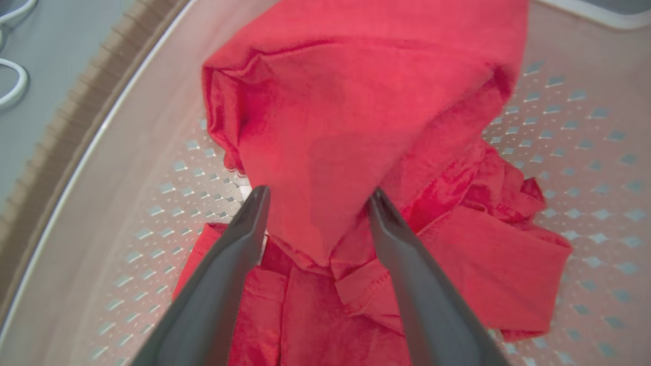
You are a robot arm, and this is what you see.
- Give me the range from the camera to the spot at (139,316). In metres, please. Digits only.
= 0.148
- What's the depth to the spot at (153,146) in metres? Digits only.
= 0.123
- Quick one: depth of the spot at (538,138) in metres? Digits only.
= 0.143
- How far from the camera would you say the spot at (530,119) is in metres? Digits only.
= 0.140
